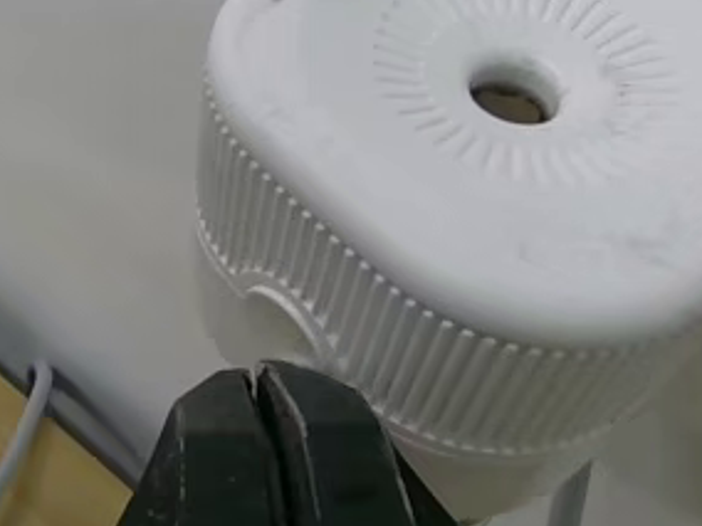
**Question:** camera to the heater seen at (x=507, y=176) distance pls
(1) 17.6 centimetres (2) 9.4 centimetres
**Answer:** (2) 9.4 centimetres

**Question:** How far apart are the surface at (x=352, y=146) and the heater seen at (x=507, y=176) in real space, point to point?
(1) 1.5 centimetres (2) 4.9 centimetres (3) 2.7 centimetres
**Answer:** (1) 1.5 centimetres

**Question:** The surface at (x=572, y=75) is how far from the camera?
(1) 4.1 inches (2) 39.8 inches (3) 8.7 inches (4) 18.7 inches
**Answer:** (1) 4.1 inches

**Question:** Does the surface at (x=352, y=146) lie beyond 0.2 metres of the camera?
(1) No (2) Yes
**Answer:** (1) No

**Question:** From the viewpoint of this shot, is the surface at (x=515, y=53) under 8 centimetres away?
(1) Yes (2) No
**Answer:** (2) No

